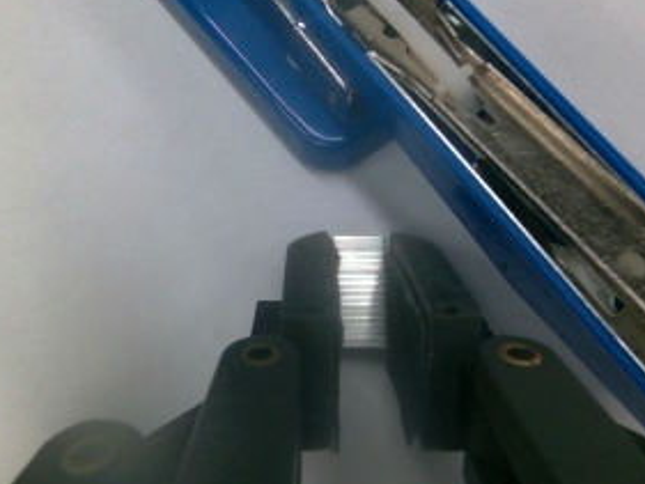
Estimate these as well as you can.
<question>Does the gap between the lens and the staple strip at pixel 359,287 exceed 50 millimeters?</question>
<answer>yes</answer>
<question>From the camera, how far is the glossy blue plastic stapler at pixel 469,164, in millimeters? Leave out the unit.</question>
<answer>87</answer>
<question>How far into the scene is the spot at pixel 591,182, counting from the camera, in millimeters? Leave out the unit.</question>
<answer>82</answer>
